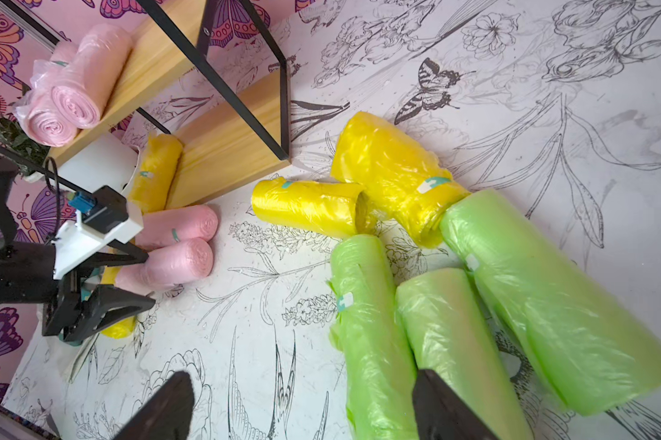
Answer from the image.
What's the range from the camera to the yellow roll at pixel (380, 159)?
around 10.8 inches
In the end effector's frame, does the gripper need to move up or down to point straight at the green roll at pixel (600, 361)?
down
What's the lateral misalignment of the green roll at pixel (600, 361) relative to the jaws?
right: 6.1 inches
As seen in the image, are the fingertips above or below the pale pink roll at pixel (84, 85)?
below
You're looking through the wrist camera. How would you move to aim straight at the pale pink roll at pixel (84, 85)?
left: 9.2 inches, up: 2.3 inches
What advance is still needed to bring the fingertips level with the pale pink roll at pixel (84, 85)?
around 11.2 inches
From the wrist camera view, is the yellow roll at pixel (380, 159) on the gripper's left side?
no
